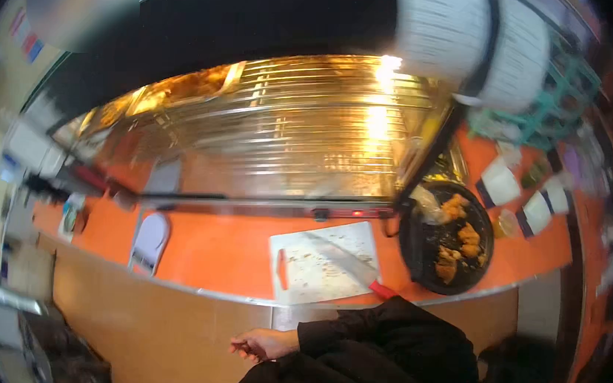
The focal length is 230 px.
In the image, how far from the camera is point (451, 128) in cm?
79.5

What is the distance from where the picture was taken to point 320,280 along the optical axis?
23.27 inches

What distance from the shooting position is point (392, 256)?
584mm

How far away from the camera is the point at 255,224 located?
718 mm

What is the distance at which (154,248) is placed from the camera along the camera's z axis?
0.65 meters

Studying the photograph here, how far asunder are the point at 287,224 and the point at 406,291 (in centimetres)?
41.8

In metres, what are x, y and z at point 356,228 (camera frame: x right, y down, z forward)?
(0.146, 0.107, 0.648)

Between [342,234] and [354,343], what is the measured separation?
342 millimetres

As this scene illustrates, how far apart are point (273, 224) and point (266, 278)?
18.6cm

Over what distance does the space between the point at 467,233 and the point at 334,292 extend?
0.43 m

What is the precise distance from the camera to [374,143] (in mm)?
632

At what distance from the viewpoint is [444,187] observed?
665 millimetres

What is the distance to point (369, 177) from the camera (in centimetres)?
60.0

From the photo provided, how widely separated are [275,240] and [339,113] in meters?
0.43

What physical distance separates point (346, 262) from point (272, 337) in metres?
0.32

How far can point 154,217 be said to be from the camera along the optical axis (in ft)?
2.28

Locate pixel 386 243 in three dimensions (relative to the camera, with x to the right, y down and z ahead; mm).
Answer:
(227, 145, 604)

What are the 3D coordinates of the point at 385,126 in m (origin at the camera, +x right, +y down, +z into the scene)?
(0.240, -0.197, 0.643)
